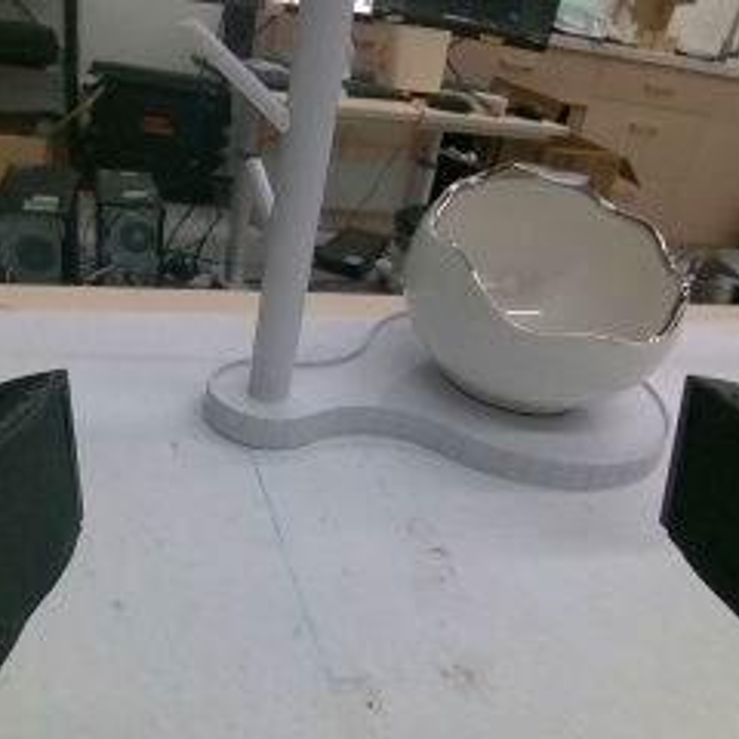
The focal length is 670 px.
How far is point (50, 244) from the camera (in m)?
1.428
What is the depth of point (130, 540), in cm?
24.2
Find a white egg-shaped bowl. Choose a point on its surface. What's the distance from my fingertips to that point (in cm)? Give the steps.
Where the fingertips would meet: pixel (362, 413), depth ≈ 11.4 cm
White egg-shaped bowl: pixel (546, 290), depth ≈ 38.6 cm
Ahead = object depth - fingertip depth = 38.6 - 11.4 = 27.2 cm
Right of the fingertips ≈ 13.0 cm
Down from the fingertips ≈ -5.3 cm
Total distance = √(ahead² + right² + down²) = √(27.2² + 13.0² + (-5.3)²) = 30.6 cm
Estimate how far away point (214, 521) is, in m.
0.257
